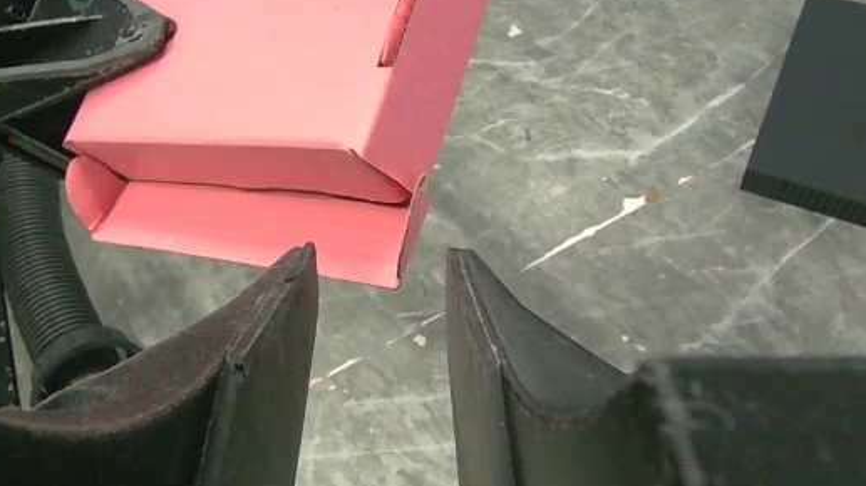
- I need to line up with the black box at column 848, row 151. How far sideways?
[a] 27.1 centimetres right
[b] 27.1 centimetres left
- a
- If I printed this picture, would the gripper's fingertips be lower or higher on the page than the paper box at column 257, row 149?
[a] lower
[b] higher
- a
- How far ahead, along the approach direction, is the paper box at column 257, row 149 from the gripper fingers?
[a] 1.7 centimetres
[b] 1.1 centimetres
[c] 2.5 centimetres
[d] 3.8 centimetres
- d
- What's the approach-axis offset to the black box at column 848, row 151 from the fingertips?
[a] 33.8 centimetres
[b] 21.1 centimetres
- b
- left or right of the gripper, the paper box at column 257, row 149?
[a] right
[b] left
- b
